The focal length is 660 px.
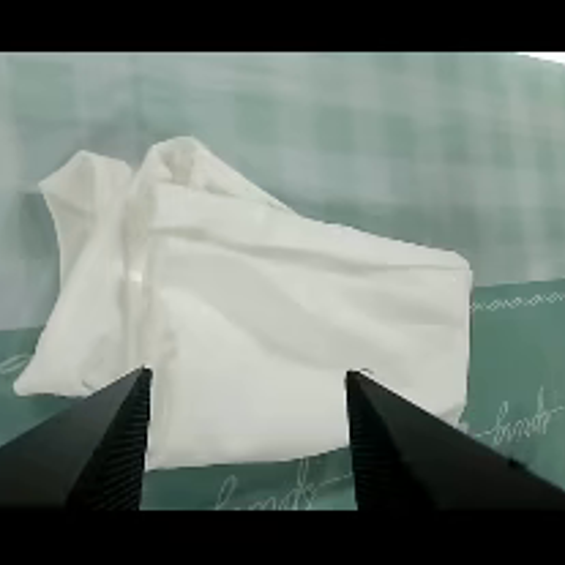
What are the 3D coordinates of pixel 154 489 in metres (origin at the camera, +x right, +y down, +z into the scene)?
(-0.077, 0.125, 0.389)

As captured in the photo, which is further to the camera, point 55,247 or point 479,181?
point 479,181

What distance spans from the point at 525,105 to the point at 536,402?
310 mm

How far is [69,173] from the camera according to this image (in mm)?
385

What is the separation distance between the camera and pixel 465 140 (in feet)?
2.071

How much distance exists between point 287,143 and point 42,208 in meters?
0.197

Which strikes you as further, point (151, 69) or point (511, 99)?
point (511, 99)

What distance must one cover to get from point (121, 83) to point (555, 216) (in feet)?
1.635

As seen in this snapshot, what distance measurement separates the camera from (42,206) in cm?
37.2

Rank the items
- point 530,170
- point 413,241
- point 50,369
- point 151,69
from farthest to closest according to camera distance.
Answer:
1. point 530,170
2. point 413,241
3. point 151,69
4. point 50,369

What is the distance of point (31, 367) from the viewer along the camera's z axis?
0.337 metres

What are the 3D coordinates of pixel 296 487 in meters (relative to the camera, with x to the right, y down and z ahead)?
(0.010, 0.143, 0.455)

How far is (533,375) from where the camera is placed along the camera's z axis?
2.146 ft

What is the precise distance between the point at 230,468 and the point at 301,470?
6.1 cm

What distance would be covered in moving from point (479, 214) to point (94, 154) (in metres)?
0.381

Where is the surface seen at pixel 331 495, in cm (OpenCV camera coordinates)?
(3.6, 15.4, 47.3)

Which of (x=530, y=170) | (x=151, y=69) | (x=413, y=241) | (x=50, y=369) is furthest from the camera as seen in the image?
(x=530, y=170)

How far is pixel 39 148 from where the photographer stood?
37.5 cm

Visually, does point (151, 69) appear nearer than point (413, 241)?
Yes

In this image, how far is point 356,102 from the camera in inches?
21.48

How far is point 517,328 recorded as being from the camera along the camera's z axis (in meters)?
0.646

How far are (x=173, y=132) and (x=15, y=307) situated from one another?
15.7cm

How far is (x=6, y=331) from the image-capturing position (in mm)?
350
